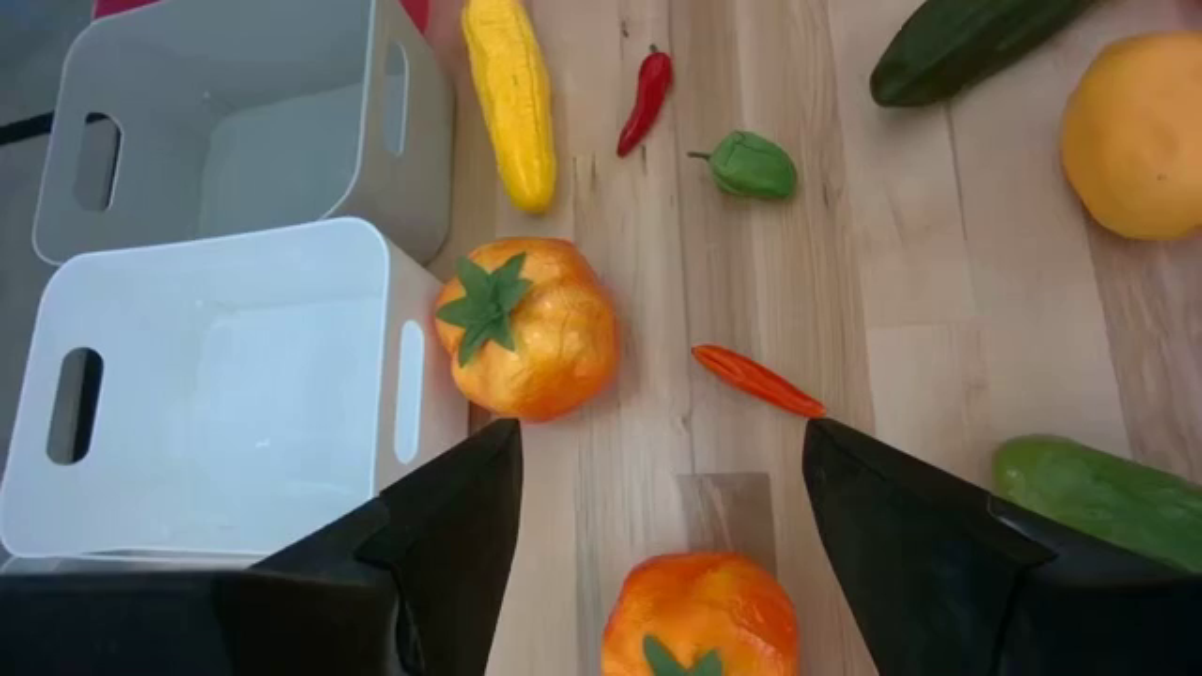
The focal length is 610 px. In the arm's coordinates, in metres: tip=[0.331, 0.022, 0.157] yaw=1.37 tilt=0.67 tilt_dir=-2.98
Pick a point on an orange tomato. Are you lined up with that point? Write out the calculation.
Orange tomato: pixel (703, 599)
Going straight down, the gripper lands at: (737, 487)
Gap right in the picture ≈ -0.008 m
Gap up in the picture ≈ -0.038 m
Picture right, in the arm's axes = (cos(yaw), sin(yaw)) = (cos(1.37), sin(1.37)) = (0.199, 0.980)
Picture up, in the arm's axes = (-sin(yaw), cos(yaw)) = (-0.980, 0.199)
Move = gap right × picture right + gap up × picture up = -0.008 × (0.199, 0.980) + (-0.038) × (-0.980, 0.199) = (0.036, -0.015) m
Goal = tip + move = (0.331, 0.022) + (0.036, -0.015) = (0.367, 0.007) m
Distance to move = √(0.036² + (-0.015)²) = 0.039 m
Lined up (within 0.02 m)? 0.039 ≥ 0.02, so no
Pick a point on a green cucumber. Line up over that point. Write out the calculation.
Green cucumber: pixel (1109, 496)
Going straight down, the gripper lands at: (737, 487)
Gap right in the picture ≈ 0.124 m
Gap up in the picture ≈ -0.006 m
Picture right, in the arm's axes = (cos(yaw), sin(yaw)) = (cos(1.37), sin(1.37)) = (0.199, 0.980)
Picture up, in the arm's axes = (-sin(yaw), cos(yaw)) = (-0.980, 0.199)
Move = gap right × picture right + gap up × picture up = 0.124 × (0.199, 0.980) + (-0.006) × (-0.980, 0.199) = (0.031, 0.120) m
Goal = tip + move = (0.331, 0.022) + (0.031, 0.120) = (0.362, 0.142) m
Distance to move = √(0.031² + 0.120²) = 0.124 m
Lined up to begin with (within 0.02 m)? 0.124 ≥ 0.02, so no
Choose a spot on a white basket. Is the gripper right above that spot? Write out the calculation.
White basket: pixel (277, 104)
Going straight down, the gripper lands at: (737, 487)
Gap right in the picture ≈ -0.270 m
Gap up in the picture ≈ 0.240 m
Picture right, in the arm's axes = (cos(yaw), sin(yaw)) = (cos(1.37), sin(1.37)) = (0.199, 0.980)
Picture up, in the arm's axes = (-sin(yaw), cos(yaw)) = (-0.980, 0.199)
Move = gap right × picture right + gap up × picture up = -0.270 × (0.199, 0.980) + 0.240 × (-0.980, 0.199) = (-0.289, -0.217) m
Goal = tip + move = (0.331, 0.022) + (-0.289, -0.217) = (0.042, -0.195) m
Distance to move = √((-0.289)² + (-0.217)²) = 0.361 m
Lined up (within 0.02 m)? 0.361 ≥ 0.02, so no
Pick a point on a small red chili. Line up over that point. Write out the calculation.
Small red chili: pixel (658, 64)
Going straight down, the gripper lands at: (737, 487)
Gap right in the picture ≈ -0.024 m
Gap up in the picture ≈ 0.204 m
Picture right, in the arm's axes = (cos(yaw), sin(yaw)) = (cos(1.37), sin(1.37)) = (0.199, 0.980)
Picture up, in the arm's axes = (-sin(yaw), cos(yaw)) = (-0.980, 0.199)
Move = gap right × picture right + gap up × picture up = -0.024 × (0.199, 0.980) + 0.204 × (-0.980, 0.199) = (-0.205, 0.017) m
Goal = tip + move = (0.331, 0.022) + (-0.205, 0.017) = (0.126, 0.039) m
Distance to move = √((-0.205)² + 0.017²) = 0.206 m
Lined up to begin with (within 0.02 m)? 0.206 ≥ 0.02, so no
